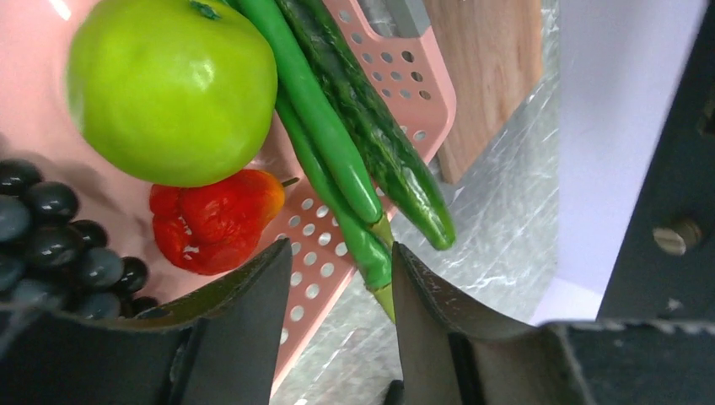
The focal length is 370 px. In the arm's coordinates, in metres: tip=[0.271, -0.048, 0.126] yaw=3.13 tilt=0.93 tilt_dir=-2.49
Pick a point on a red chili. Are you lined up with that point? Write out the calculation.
Red chili: at (212, 218)
Going straight down, the gripper lands at: (258, 207)
Offset right in the image ≈ -0.027 m
Offset up in the image ≈ 0.003 m
Image right, in the arm's axes = (cos(yaw), sin(yaw)) = (cos(3.13), sin(3.13)) = (-1.000, 0.012)
Image up, in the arm's axes = (-sin(yaw), cos(yaw)) = (-0.012, -1.000)
Move = offset right × image right + offset up × image up = -0.027 × (-1.000, 0.012) + 0.003 × (-0.012, -1.000) = (0.027, -0.003) m
Goal = tip + move = (0.271, -0.048) + (0.027, -0.003) = (0.298, -0.051) m
Distance to move = √(0.027² + (-0.003)²) = 0.027 m
Lined up (within 0.02 m)? 0.027 ≥ 0.02, so no
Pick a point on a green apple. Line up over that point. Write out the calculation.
Green apple: at (172, 78)
Going straight down, the gripper lands at: (258, 207)
Offset right in the image ≈ -0.041 m
Offset up in the image ≈ 0.066 m
Image right, in the arm's axes = (cos(yaw), sin(yaw)) = (cos(3.13), sin(3.13)) = (-1.000, 0.012)
Image up, in the arm's axes = (-sin(yaw), cos(yaw)) = (-0.012, -1.000)
Move = offset right × image right + offset up × image up = -0.041 × (-1.000, 0.012) + 0.066 × (-0.012, -1.000) = (0.040, -0.066) m
Goal = tip + move = (0.271, -0.048) + (0.040, -0.066) = (0.311, -0.114) m
Distance to move = √(0.040² + (-0.066)²) = 0.077 m
Already lined up (within 0.02 m)? 0.077 ≥ 0.02, so no
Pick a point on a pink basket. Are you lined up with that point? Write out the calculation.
Pink basket: at (403, 63)
Going straight down, the gripper lands at: (258, 207)
Offset right in the image ≈ 0.092 m
Offset up in the image ≈ 0.070 m
Image right, in the arm's axes = (cos(yaw), sin(yaw)) = (cos(3.13), sin(3.13)) = (-1.000, 0.012)
Image up, in the arm's axes = (-sin(yaw), cos(yaw)) = (-0.012, -1.000)
Move = offset right × image right + offset up × image up = 0.092 × (-1.000, 0.012) + 0.070 × (-0.012, -1.000) = (-0.093, -0.069) m
Goal = tip + move = (0.271, -0.048) + (-0.093, -0.069) = (0.178, -0.117) m
Distance to move = √((-0.093)² + (-0.069)²) = 0.116 m
Lined up (within 0.02 m)? 0.116 ≥ 0.02, so no
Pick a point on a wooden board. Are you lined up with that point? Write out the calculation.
Wooden board: at (487, 29)
Going straight down, the gripper lands at: (258, 207)
Offset right in the image ≈ 0.288 m
Offset up in the image ≈ 0.103 m
Image right, in the arm's axes = (cos(yaw), sin(yaw)) = (cos(3.13), sin(3.13)) = (-1.000, 0.012)
Image up, in the arm's axes = (-sin(yaw), cos(yaw)) = (-0.012, -1.000)
Move = offset right × image right + offset up × image up = 0.288 × (-1.000, 0.012) + 0.103 × (-0.012, -1.000) = (-0.289, -0.100) m
Goal = tip + move = (0.271, -0.048) + (-0.289, -0.100) = (-0.018, -0.148) m
Distance to move = √((-0.289)² + (-0.100)²) = 0.306 m
Lined up (within 0.02 m)? 0.306 ≥ 0.02, so no
